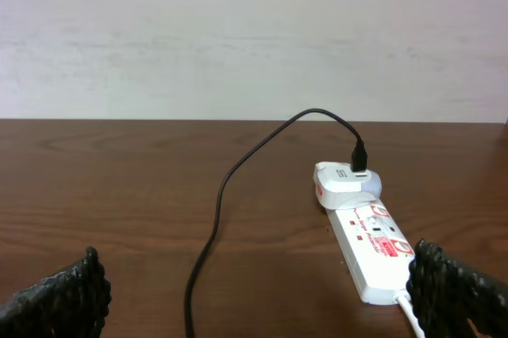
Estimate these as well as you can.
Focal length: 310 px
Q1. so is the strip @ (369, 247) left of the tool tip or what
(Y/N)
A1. N

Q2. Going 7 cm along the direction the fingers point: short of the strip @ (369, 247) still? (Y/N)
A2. Y

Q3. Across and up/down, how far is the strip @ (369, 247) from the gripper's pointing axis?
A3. right: 11.3 cm, down: 12.3 cm

